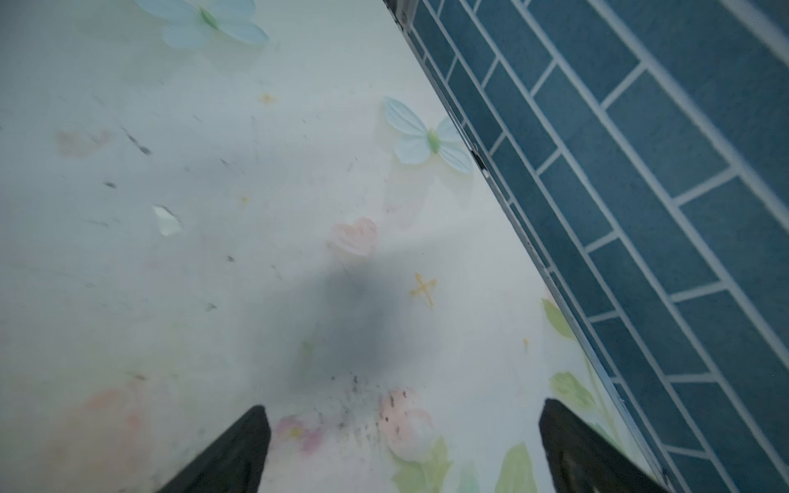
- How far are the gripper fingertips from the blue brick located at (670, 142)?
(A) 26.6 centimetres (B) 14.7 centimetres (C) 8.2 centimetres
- (A) 26.6 centimetres
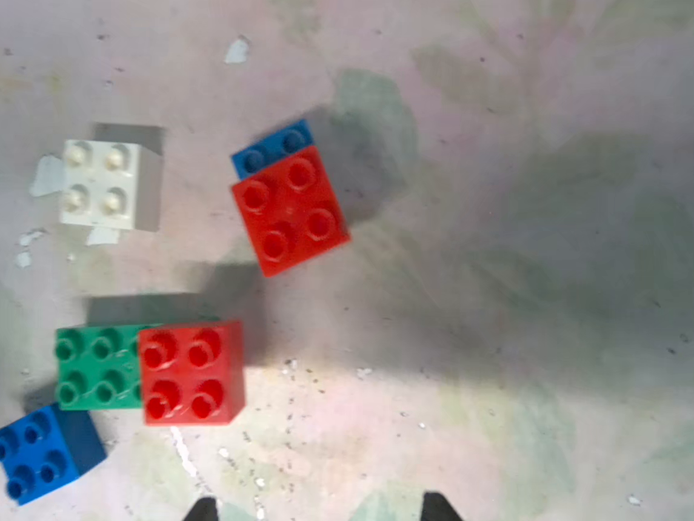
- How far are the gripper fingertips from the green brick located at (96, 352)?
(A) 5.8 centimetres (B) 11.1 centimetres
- (B) 11.1 centimetres
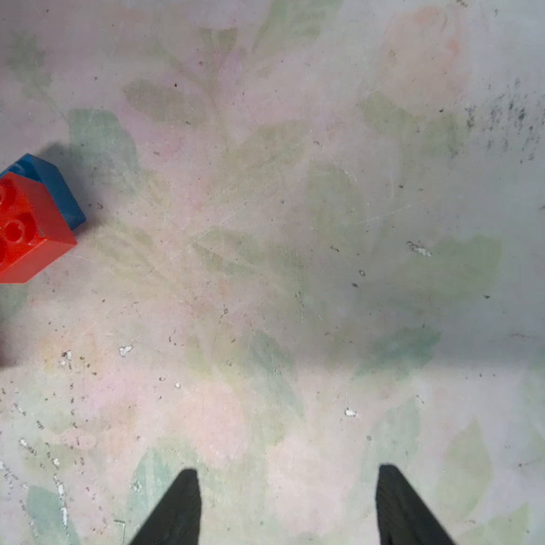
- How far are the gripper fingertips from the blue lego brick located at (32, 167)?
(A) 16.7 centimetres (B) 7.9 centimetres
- (A) 16.7 centimetres
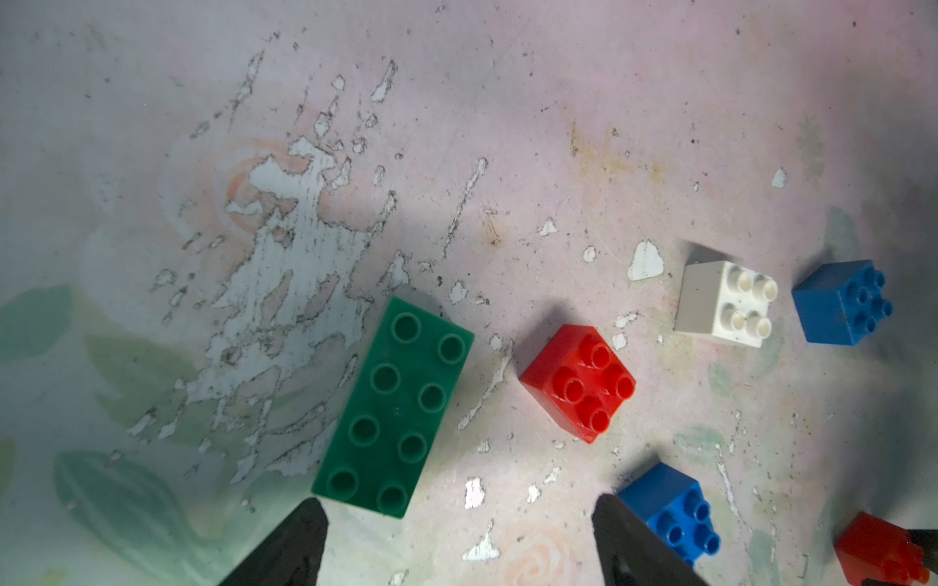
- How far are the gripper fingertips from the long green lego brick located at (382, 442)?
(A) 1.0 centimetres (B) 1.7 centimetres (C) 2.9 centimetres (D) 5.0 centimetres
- (C) 2.9 centimetres
